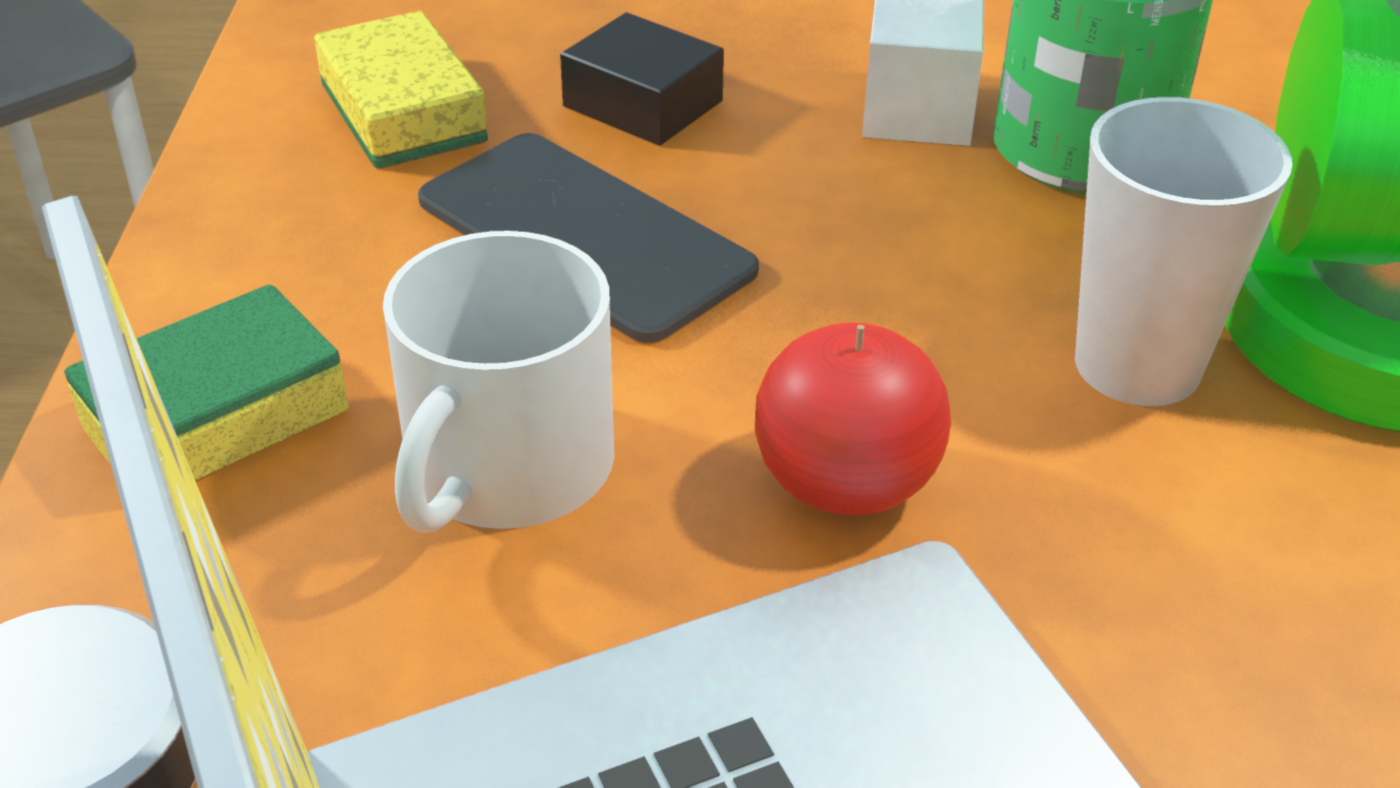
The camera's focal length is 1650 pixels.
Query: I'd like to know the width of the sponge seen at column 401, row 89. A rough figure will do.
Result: About 69mm.
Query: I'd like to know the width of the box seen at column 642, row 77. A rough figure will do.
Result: About 79mm.
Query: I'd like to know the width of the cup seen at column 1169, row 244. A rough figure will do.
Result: About 65mm.
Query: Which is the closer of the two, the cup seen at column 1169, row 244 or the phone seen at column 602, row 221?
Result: The cup.
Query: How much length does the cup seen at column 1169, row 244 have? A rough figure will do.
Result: About 121mm.
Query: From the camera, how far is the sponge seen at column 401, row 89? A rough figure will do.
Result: About 795mm.
